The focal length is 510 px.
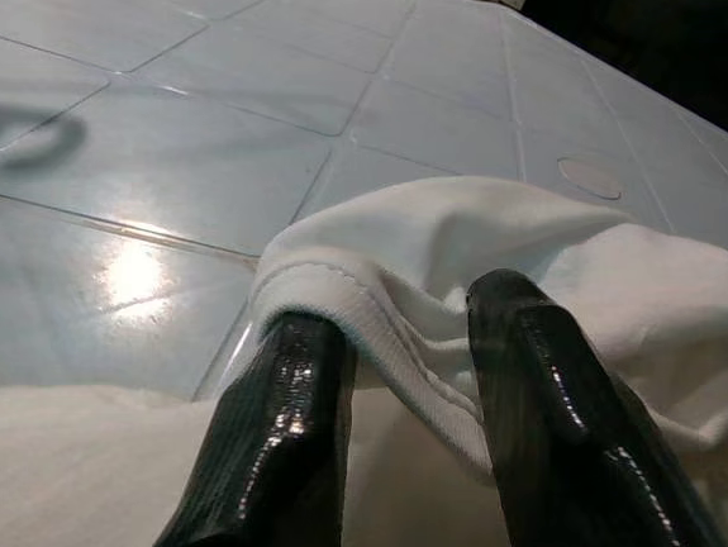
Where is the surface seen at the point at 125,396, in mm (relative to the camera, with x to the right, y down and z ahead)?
(-63, 33, 137)

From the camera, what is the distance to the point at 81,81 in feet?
0.836

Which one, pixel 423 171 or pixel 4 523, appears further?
pixel 423 171

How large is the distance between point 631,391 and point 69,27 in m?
0.339

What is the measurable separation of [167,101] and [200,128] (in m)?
0.027

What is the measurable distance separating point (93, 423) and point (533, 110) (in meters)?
0.415

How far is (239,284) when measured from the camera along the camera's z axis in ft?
0.613

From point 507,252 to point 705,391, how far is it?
5.5 centimetres

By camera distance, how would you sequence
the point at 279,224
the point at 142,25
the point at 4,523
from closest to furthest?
the point at 4,523 < the point at 279,224 < the point at 142,25

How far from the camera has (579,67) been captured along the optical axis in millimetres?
621

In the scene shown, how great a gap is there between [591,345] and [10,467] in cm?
11.7

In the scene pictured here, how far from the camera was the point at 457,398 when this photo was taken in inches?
3.57

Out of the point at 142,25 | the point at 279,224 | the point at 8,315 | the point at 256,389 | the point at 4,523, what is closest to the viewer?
the point at 256,389

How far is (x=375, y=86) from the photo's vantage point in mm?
366

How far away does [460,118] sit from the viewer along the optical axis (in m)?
0.371

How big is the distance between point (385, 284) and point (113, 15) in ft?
1.064

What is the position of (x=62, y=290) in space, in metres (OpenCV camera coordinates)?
(-0.094, 0.005, 0.162)

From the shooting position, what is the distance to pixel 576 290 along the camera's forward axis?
12.6cm

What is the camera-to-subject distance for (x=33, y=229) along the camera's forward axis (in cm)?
17.8

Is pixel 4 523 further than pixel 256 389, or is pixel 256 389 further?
pixel 4 523

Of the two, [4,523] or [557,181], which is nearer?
[4,523]

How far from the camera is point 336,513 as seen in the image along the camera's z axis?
0.218ft

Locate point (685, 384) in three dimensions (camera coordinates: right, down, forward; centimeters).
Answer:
(7.3, 2.5, 11.4)
